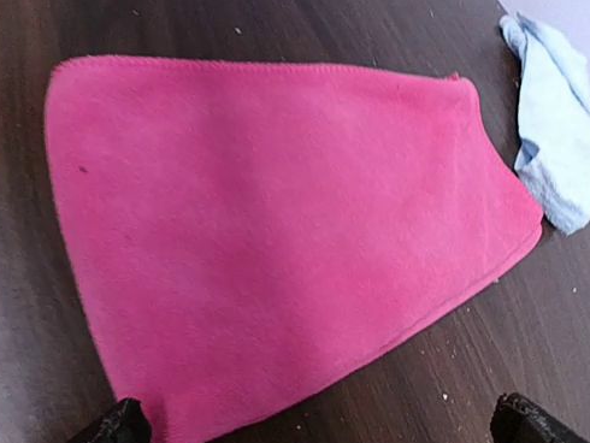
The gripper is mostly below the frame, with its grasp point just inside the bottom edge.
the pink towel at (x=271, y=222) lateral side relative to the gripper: left
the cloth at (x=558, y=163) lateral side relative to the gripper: right
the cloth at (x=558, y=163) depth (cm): 31.3
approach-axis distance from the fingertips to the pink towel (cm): 8.7
